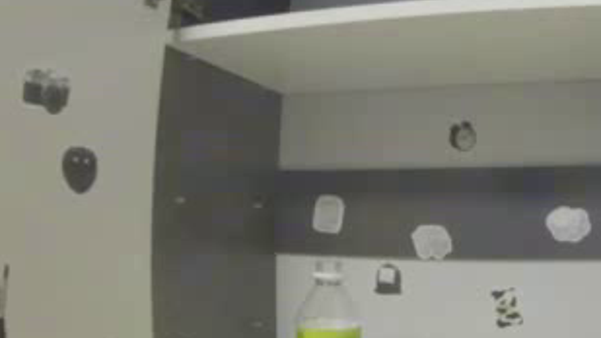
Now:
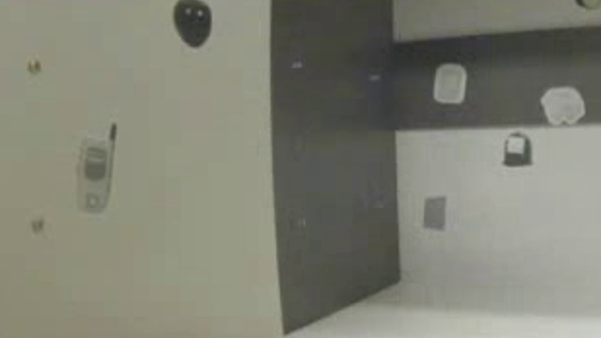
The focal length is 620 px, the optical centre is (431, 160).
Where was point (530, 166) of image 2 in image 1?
[399, 294]
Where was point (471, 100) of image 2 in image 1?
[348, 230]
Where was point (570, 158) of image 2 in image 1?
[437, 289]
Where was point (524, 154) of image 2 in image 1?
[394, 284]
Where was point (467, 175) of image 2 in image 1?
[341, 300]
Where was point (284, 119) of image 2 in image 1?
[164, 250]
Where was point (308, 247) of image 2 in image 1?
out of view
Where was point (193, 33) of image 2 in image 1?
[79, 180]
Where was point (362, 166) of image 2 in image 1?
[243, 286]
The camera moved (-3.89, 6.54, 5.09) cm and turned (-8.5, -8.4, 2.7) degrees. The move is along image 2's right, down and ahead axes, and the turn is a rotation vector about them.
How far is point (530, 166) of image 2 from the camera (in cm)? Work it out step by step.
Same point in image 1: (399, 294)
Lens distortion: too large to triangulate
Depth by eye ~ 72.0 cm
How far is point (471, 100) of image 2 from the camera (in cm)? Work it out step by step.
Same point in image 1: (348, 230)
Lens distortion: too large to triangulate
Depth by eye ~ 74.3 cm
